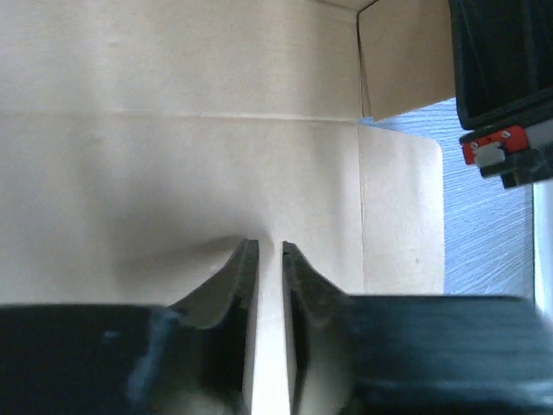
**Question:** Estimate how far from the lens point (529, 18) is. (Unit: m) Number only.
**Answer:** 0.111

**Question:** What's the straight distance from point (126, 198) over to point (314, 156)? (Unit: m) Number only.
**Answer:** 0.097

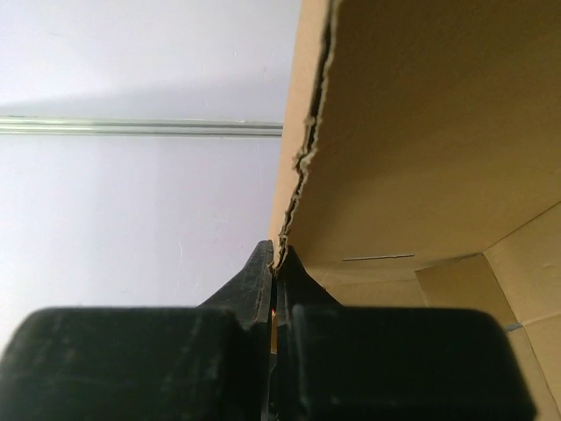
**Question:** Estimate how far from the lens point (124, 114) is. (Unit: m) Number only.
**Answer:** 0.795

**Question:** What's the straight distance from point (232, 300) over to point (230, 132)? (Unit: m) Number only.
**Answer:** 0.820

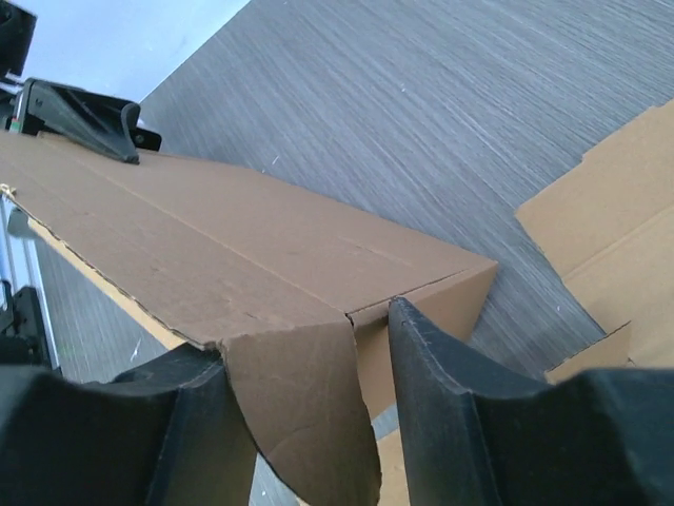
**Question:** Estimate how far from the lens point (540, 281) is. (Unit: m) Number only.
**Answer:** 0.295

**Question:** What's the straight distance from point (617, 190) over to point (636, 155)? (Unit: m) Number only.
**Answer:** 0.026

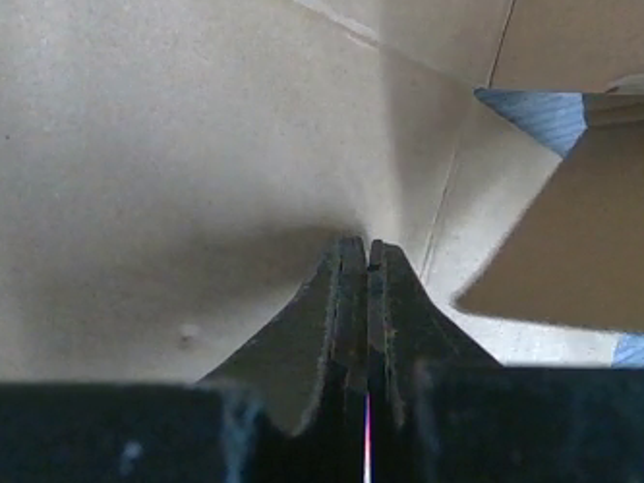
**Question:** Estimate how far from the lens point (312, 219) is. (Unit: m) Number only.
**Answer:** 0.150

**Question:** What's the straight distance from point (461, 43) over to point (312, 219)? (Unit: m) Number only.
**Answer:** 0.049

